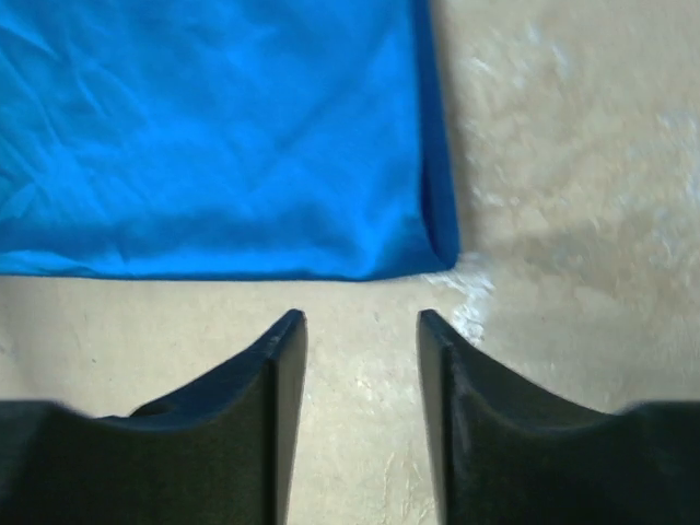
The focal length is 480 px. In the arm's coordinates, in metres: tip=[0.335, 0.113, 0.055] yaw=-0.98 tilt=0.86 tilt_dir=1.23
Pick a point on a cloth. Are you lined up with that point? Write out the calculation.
Cloth: at (168, 139)
Spot straight below the gripper: (428, 286)
Gap right in the picture ≈ -0.149 m
Gap up in the picture ≈ 0.058 m
Picture right, in the arm's axes = (cos(yaw), sin(yaw)) = (cos(-0.98), sin(-0.98)) = (0.557, -0.830)
Picture up, in the arm's axes = (-sin(yaw), cos(yaw)) = (0.830, 0.557)
Move = gap right × picture right + gap up × picture up = -0.149 × (0.557, -0.830) + 0.058 × (0.830, 0.557) = (-0.035, 0.156) m
New position = tip + move = (0.335, 0.113) + (-0.035, 0.156) = (0.300, 0.269) m
Distance to move = √((-0.035)² + 0.156²) = 0.160 m
Lined up (within 0.02 m)? 0.160 ≥ 0.02, so no
